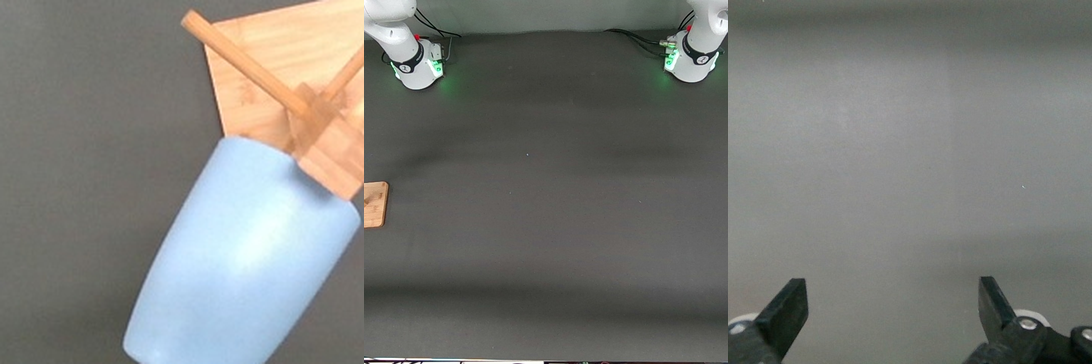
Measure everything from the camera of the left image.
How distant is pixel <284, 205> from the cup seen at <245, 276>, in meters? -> 0.034 meters
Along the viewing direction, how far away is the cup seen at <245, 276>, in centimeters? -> 27.1 centimeters
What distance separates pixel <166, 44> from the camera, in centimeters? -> 59.0 centimeters
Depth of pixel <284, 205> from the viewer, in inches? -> 10.8 inches
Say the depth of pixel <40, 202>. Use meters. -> 0.632 meters
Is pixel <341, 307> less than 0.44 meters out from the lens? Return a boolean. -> false
